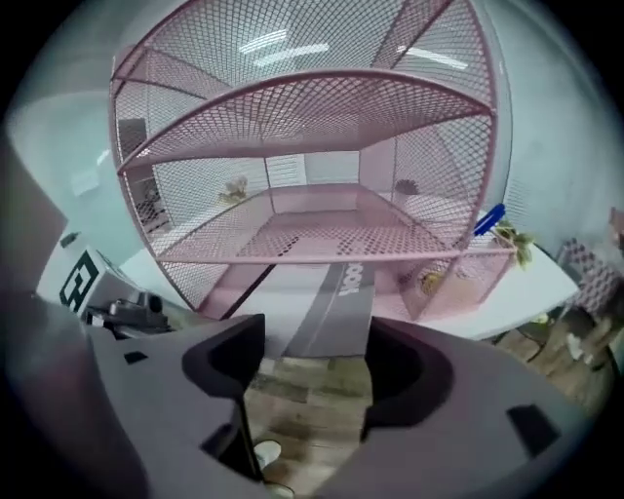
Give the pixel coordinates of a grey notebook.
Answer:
(327,303)

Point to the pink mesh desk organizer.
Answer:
(312,147)

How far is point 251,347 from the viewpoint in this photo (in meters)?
0.071

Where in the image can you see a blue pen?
(487,219)
